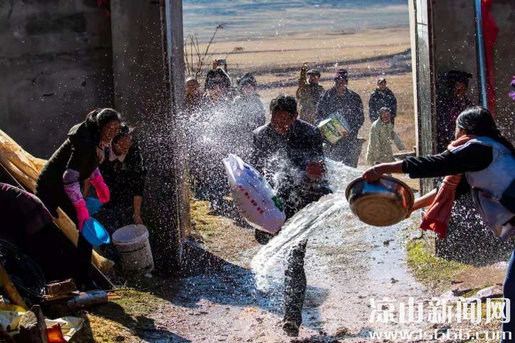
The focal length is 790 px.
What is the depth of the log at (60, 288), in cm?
622.3
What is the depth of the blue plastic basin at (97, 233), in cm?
674.6
